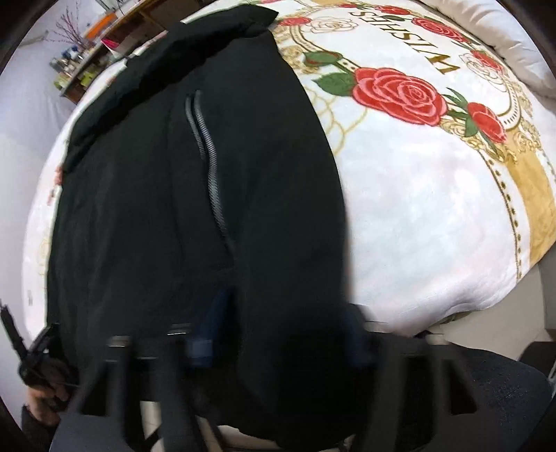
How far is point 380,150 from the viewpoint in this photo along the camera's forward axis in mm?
129

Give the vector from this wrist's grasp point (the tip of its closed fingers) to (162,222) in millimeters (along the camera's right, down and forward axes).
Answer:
(-78, -44, 1)

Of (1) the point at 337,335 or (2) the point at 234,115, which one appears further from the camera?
(2) the point at 234,115

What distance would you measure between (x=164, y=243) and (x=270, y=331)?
0.087m

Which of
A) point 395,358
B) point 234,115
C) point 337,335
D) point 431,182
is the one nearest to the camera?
point 395,358

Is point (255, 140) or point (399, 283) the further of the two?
point (255, 140)

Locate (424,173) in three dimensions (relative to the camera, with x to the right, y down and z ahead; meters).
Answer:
(0.099, -0.040, 0.115)

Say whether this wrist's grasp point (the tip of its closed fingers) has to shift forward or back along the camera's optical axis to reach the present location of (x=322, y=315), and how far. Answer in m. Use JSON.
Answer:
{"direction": "back", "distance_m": 0.039}

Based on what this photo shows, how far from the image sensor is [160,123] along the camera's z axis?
0.547 ft

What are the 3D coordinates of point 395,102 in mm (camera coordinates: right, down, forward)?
(102, -112, 136)

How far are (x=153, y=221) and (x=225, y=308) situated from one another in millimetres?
87

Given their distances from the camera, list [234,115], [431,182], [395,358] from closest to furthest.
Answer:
[395,358] → [431,182] → [234,115]

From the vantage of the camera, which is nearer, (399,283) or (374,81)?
(399,283)

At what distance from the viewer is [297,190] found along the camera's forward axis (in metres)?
0.112

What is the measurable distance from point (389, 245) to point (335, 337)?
0.196 ft

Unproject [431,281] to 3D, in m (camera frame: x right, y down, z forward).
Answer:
(0.086, 0.027, 0.094)

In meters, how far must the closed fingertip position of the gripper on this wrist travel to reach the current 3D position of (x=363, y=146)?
0.115

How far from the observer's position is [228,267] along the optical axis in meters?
0.113

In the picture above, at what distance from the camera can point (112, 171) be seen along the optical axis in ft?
0.583

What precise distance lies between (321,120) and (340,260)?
0.375 feet

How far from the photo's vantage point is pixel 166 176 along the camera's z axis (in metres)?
0.140

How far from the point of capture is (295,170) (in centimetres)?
11.6

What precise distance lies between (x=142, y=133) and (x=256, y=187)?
6.41 inches

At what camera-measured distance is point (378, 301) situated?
10.1 cm

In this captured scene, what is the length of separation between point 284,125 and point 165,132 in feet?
0.364

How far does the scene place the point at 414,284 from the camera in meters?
0.097

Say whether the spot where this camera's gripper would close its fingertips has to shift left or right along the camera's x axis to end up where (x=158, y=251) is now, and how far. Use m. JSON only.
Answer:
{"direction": "left", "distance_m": 0.079}
